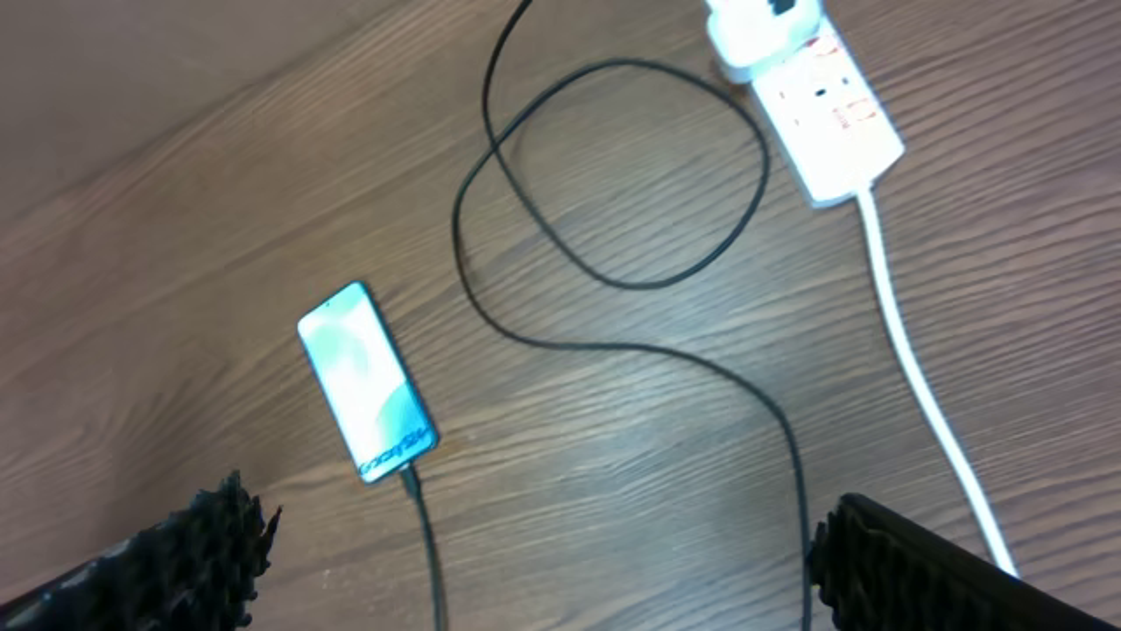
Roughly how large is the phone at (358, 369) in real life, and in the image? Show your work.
Actual span ≈ 15.5 cm
Opposite edges: (326, 302), (404, 465)
Span in the image = √((404 − 326)² + (465 − 302)²) = 181 px
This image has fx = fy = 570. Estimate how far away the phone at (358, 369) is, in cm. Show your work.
Distance = focal length × actual span / span in the image = 570 × 15.5 / 181 = 48.8 cm
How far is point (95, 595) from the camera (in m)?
0.062
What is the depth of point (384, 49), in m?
0.518
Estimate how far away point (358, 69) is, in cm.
52.4
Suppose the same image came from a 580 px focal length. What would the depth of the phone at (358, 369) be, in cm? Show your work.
Distance = focal length × actual span / span in the image = 580 × 15.5 / 181 = 49.7 cm
